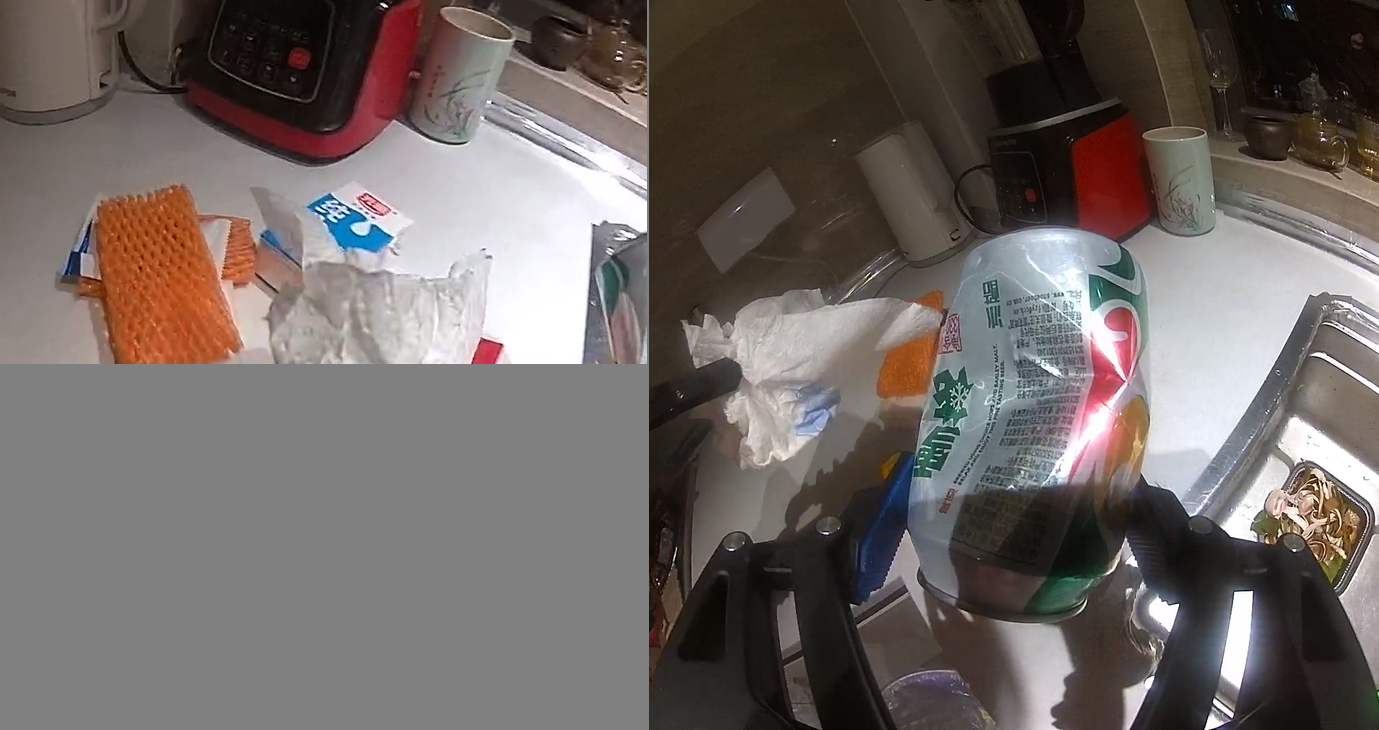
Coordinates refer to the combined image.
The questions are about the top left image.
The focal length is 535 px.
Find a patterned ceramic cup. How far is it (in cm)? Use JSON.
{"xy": [464, 78], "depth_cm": 52.3}
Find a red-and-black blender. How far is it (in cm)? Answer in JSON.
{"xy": [316, 38], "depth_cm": 42.8}
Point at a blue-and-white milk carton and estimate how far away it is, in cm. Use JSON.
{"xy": [351, 226], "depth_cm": 38.7}
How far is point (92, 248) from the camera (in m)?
0.34
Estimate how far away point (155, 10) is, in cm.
48.6
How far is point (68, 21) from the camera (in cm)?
39.7
